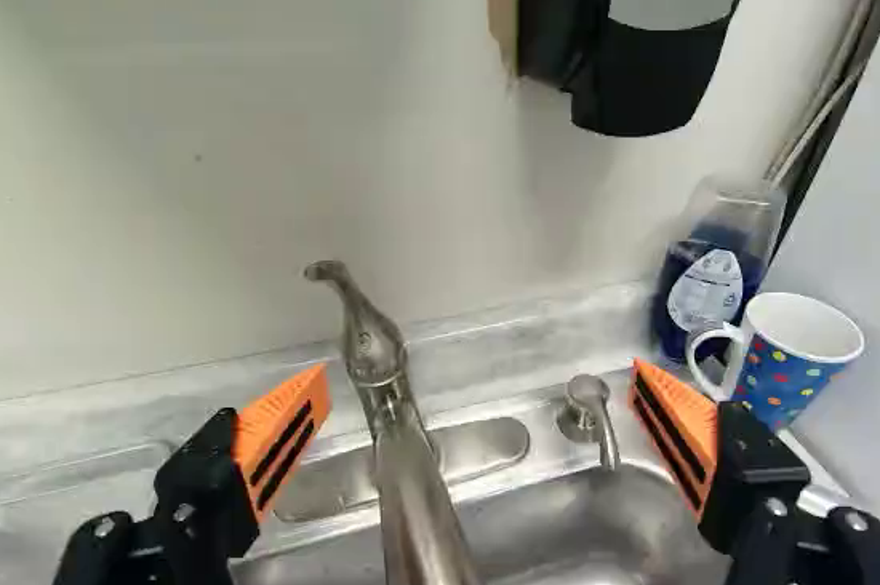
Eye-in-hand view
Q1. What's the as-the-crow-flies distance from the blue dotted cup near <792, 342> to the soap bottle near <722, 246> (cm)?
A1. 10.2 centimeters

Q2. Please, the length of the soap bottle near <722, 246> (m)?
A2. 0.206 meters

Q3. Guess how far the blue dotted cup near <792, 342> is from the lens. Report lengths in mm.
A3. 333 millimeters

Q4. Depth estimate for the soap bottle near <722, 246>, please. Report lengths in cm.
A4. 36.1 centimeters

